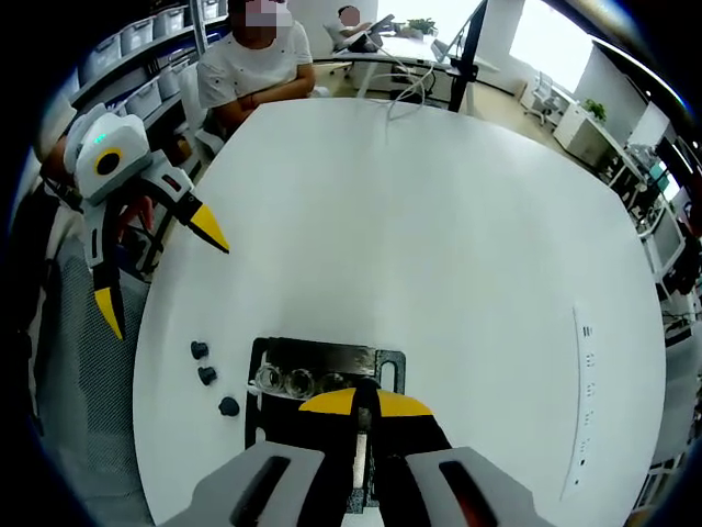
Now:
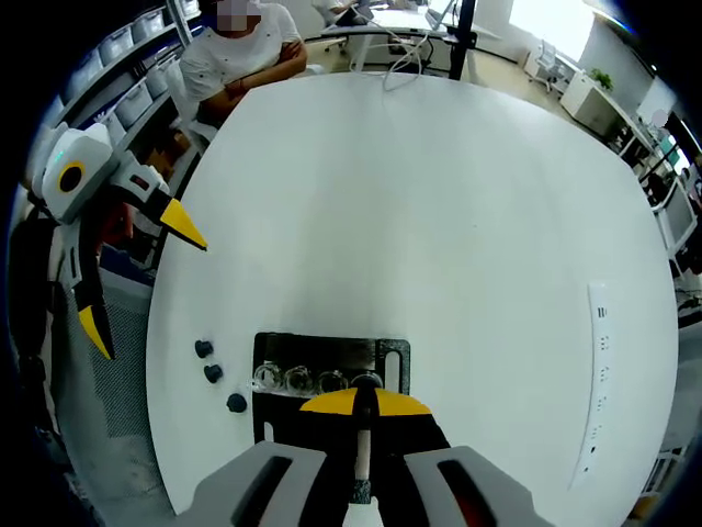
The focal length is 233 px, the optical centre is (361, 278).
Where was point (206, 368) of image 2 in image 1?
[200, 369]
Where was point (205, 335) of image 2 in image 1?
[201, 336]
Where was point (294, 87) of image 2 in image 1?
[303, 107]
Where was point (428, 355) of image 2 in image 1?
[421, 366]
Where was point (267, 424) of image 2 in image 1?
[259, 429]
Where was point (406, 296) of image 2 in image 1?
[402, 311]
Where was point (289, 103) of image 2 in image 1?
[297, 122]
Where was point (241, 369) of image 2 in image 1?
[237, 373]
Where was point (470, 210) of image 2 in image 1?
[463, 234]
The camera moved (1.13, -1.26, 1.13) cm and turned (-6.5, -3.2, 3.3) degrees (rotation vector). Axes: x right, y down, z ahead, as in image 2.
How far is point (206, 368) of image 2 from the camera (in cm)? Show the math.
Match in image 1: (200, 369)
Lens distortion: too large to triangulate
Estimated depth ≈ 17.6 cm
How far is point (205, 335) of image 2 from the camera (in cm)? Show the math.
Match in image 1: (201, 336)
Lens distortion: too large to triangulate
Estimated depth ≈ 19.7 cm
